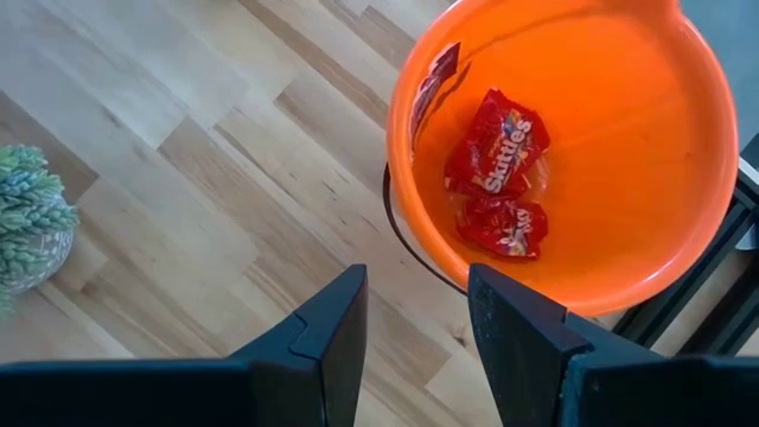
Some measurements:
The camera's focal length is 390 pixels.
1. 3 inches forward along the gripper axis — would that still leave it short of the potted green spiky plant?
Yes
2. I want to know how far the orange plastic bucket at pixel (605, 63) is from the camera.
9 inches
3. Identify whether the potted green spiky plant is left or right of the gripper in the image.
Left
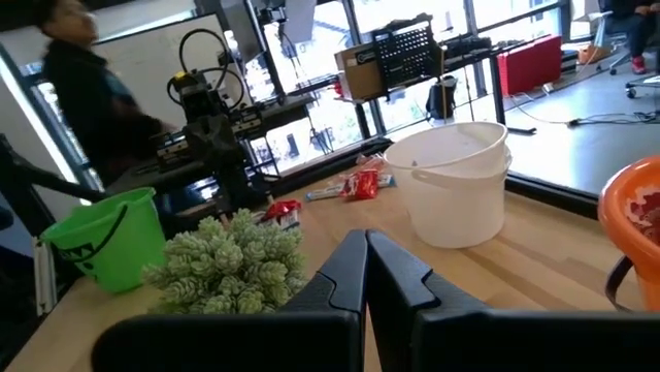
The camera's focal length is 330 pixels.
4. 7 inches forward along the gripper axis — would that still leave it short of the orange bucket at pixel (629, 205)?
No
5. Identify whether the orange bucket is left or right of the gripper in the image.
Right
